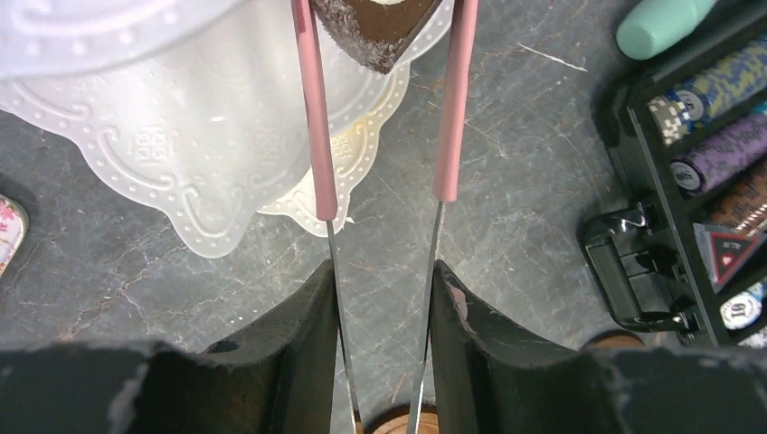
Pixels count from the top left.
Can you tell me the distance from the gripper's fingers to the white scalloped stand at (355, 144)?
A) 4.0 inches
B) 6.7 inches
B) 6.7 inches

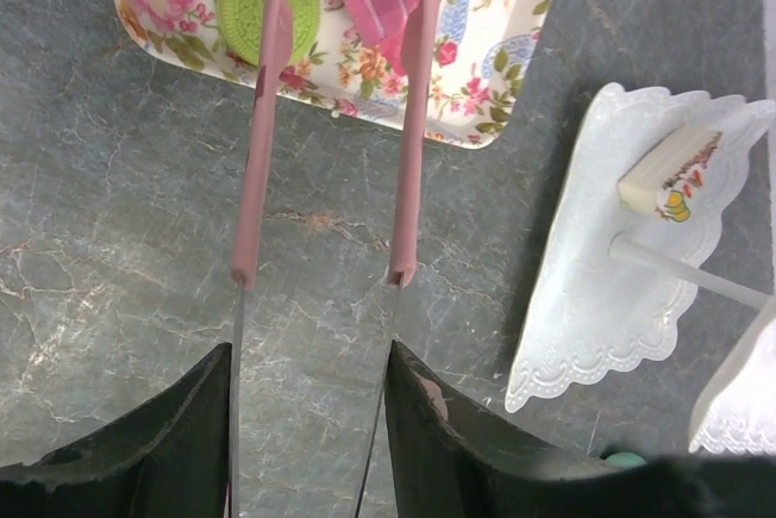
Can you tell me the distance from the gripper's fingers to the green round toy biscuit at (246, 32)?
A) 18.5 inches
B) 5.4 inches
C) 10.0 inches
B) 5.4 inches

